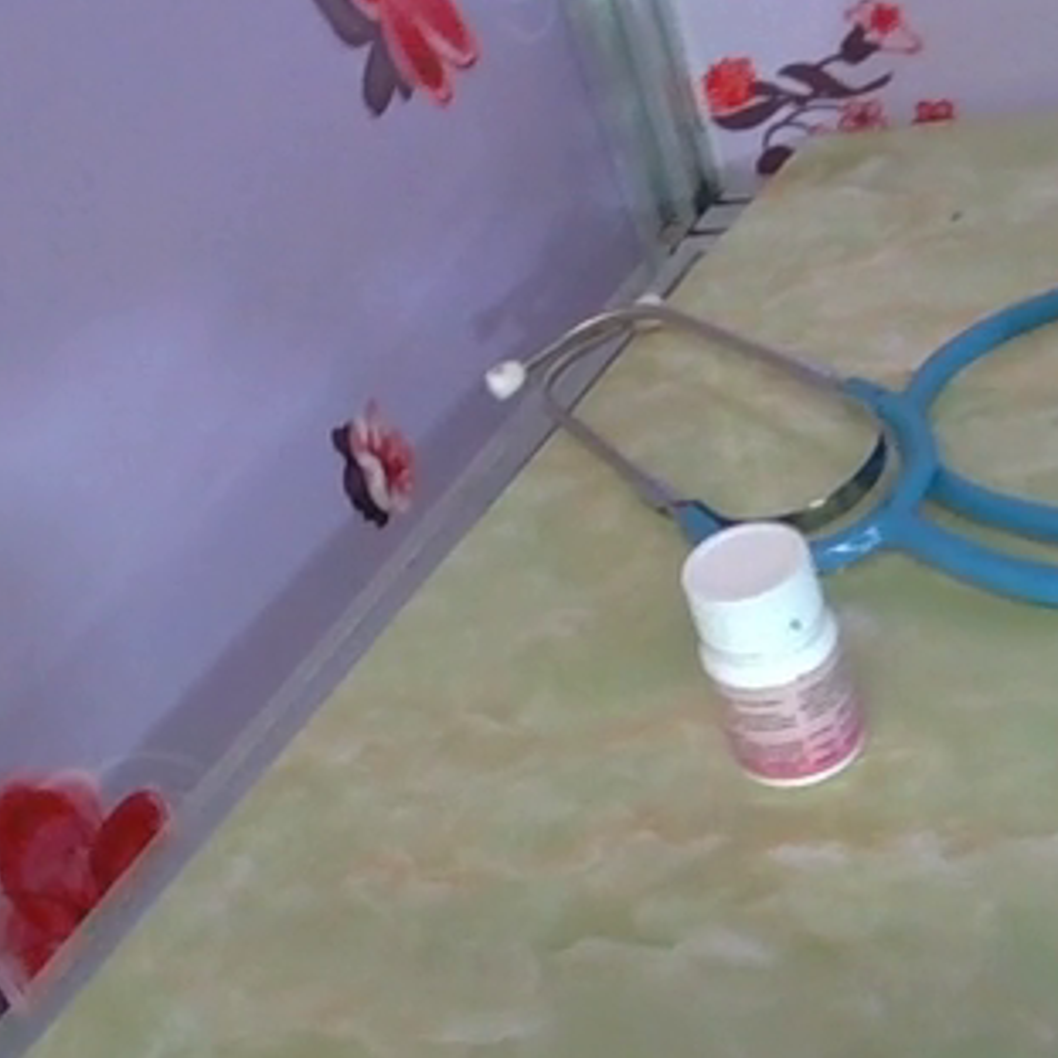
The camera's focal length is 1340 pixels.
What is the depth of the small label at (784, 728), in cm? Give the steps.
True span ≈ 2.7 cm
Endpoints: (733, 745), (860, 705)
Apparent span = √((860 − 733)² + (745 − 705)²) = 133 px
Distance = focal length × true span ÷ apparent span = 1340 × 2.7 ÷ 133 = 27.2 cm
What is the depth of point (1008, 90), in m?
0.54
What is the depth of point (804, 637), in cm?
26.0
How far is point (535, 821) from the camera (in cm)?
29.5
